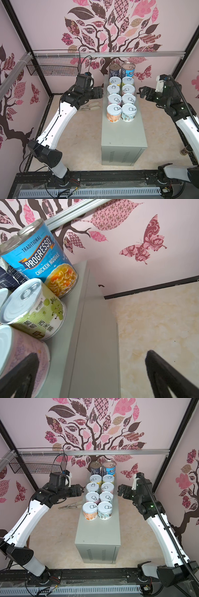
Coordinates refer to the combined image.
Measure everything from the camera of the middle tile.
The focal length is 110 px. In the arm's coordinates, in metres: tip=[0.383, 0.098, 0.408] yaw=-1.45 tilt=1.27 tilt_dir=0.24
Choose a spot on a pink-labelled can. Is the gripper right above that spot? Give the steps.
Pink-labelled can: pixel (9, 359)
Where the gripper would land: (138, 396)
Offset right in the picture ≈ -0.079 m
Offset up in the picture ≈ 0.005 m
Picture right, in the arm's axes = (cos(yaw), sin(yaw)) = (cos(-1.45), sin(-1.45)) = (0.121, -0.993)
Picture up, in the arm's axes = (-sin(yaw), cos(yaw)) = (0.993, 0.121)
Move = offset right × picture right + offset up × picture up = -0.079 × (0.121, -0.993) + 0.005 × (0.993, 0.121) = (-0.005, 0.079) m
Target = tip + move = (0.383, 0.098) + (-0.005, 0.079) = (0.378, 0.177) m
Distance to move = √((-0.005)² + 0.079²) = 0.079 m
Lined up (within 0.02 m)? 0.079 ≥ 0.02, so no
